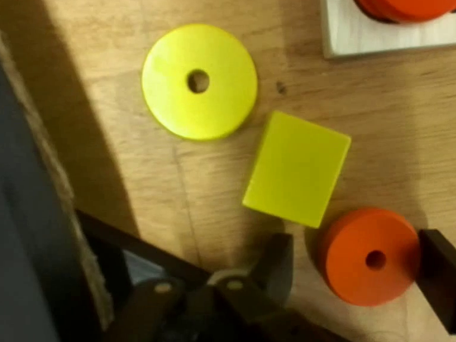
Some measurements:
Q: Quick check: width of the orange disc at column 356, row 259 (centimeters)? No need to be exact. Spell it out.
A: four centimetres
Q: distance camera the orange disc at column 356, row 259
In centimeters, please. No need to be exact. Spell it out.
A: fifteen centimetres
